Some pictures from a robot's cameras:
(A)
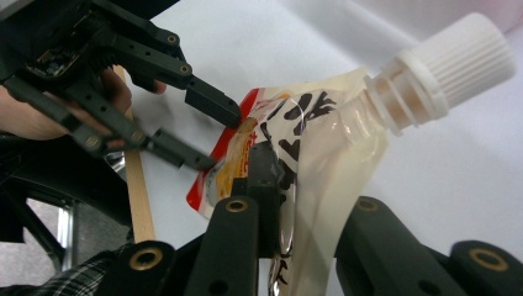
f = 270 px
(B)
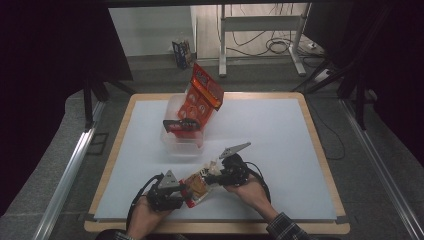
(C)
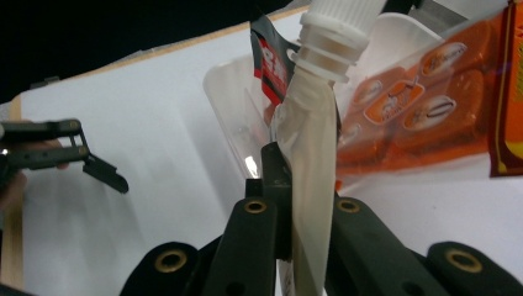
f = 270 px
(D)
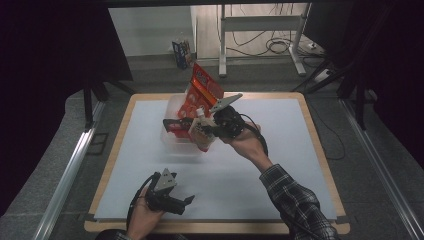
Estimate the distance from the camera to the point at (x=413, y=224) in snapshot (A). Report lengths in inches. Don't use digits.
Five inches
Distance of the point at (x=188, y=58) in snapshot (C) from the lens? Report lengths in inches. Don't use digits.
Fifteen inches
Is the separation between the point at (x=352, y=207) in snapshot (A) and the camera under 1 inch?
No
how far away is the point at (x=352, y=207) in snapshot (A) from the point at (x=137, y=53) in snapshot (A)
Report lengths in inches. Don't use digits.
Six inches
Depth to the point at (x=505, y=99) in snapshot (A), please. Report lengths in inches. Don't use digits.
Five inches
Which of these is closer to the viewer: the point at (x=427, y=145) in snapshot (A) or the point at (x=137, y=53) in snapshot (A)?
The point at (x=427, y=145) in snapshot (A)
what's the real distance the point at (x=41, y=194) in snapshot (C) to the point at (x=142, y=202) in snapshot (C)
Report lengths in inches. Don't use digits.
Four inches
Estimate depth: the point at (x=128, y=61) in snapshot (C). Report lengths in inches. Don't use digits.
Fifteen inches
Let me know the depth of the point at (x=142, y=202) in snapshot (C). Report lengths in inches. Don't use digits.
Eleven inches
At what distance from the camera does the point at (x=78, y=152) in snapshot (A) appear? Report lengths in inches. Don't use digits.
Fourteen inches
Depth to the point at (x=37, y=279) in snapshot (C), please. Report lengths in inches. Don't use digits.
Nine inches
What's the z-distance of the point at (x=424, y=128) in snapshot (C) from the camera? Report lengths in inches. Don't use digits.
Eight inches
